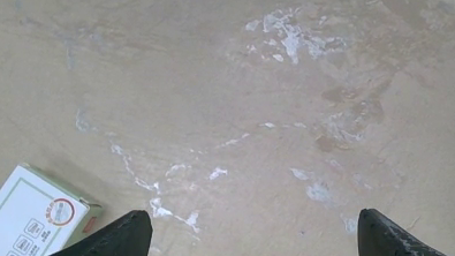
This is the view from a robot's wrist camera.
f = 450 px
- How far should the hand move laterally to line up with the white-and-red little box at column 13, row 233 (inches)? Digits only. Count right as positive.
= -6.2
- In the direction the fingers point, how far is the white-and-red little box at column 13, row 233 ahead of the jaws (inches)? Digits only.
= 2.6
